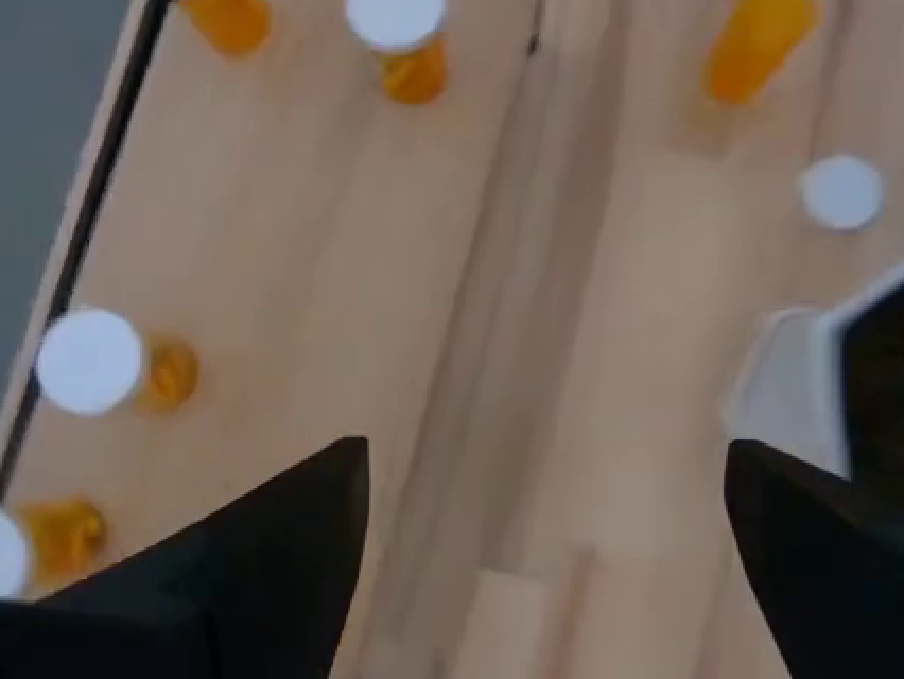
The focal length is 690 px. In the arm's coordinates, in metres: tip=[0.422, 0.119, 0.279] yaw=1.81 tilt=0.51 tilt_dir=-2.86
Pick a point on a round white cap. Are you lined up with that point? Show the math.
Round white cap: at (402, 1)
Going straight down, the gripper lands at: (530, 470)
Error right in the picture ≈ -0.057 m
Error up in the picture ≈ 0.204 m
Picture right, in the arm's axes = (cos(yaw), sin(yaw)) = (cos(1.81), sin(1.81)) = (-0.237, 0.972)
Picture up, in the arm's axes = (-sin(yaw), cos(yaw)) = (-0.972, -0.237)
Move = error right × picture right + error up × picture up = -0.057 × (-0.237, 0.972) + 0.204 × (-0.972, -0.237) = (-0.185, -0.104) m
New position = tip + move = (0.422, 0.119) + (-0.185, -0.104) = (0.237, 0.015) m
Distance to move = √((-0.185)² + (-0.104)²) = 0.212 m
Lined up (within 0.02 m)? 0.212 ≥ 0.02, so no
